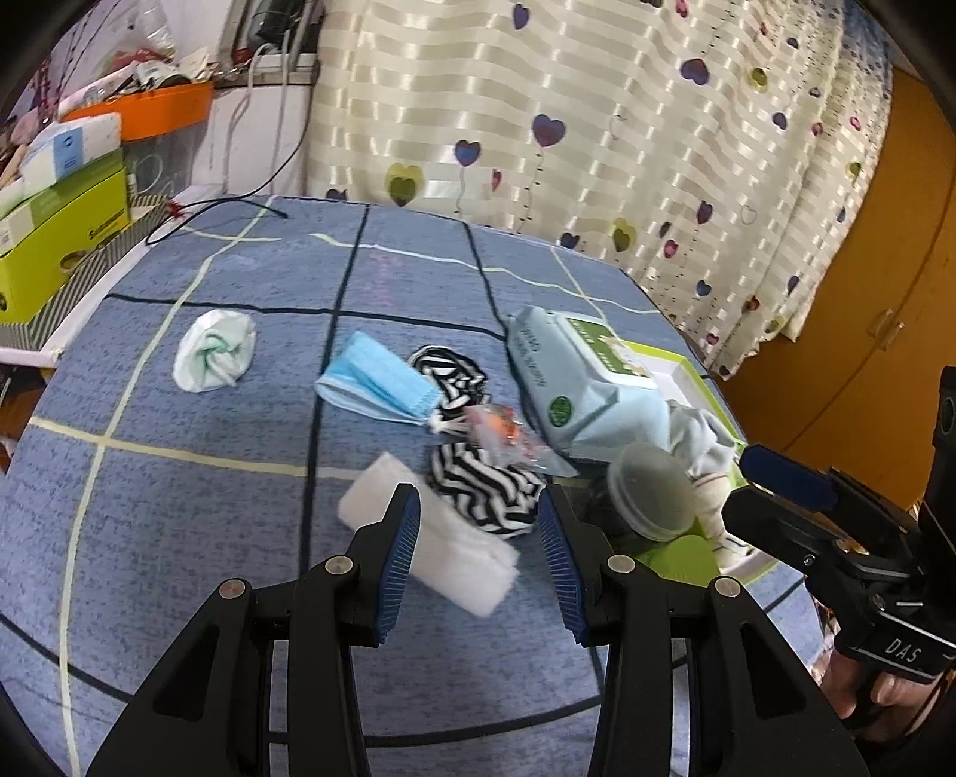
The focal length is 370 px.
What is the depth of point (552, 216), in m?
0.658
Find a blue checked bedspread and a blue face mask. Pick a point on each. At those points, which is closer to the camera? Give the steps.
Blue checked bedspread: at (178, 508), depth ≈ 15.7 cm
Blue face mask: at (374, 382), depth ≈ 24.2 cm
Depths: 15.7 < 24.2
Closer: blue checked bedspread
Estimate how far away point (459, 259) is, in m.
0.465
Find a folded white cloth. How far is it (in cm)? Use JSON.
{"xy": [429, 538], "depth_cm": 18.7}
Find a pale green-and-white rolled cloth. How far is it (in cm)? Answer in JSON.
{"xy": [214, 352], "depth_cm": 19.6}
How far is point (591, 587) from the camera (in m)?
0.073
